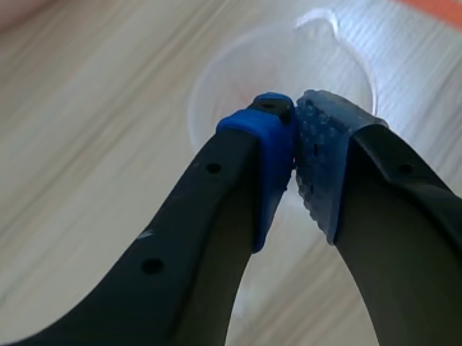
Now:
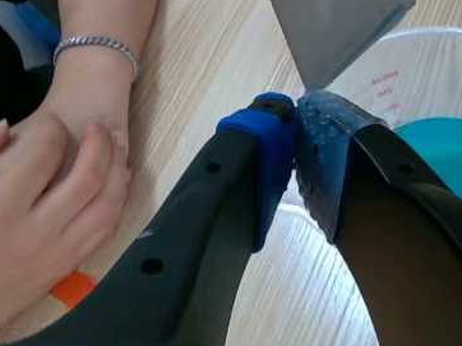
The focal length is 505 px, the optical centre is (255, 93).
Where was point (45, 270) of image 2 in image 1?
out of view
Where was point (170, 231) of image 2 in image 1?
on the gripper
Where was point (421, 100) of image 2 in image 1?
out of view
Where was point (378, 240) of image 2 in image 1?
on the gripper
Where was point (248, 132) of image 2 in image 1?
on the gripper
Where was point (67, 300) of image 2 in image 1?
out of view
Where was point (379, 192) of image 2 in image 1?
on the gripper
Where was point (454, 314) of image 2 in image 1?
on the gripper
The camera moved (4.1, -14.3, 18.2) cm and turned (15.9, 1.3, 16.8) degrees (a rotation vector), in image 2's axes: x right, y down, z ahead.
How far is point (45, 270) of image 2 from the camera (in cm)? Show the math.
In image 1: out of view, so can't triangulate
Depth ≈ 29.7 cm
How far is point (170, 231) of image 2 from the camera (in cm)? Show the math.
In image 1: it moves with the camera, so can't triangulate
Depth ≈ 7.4 cm
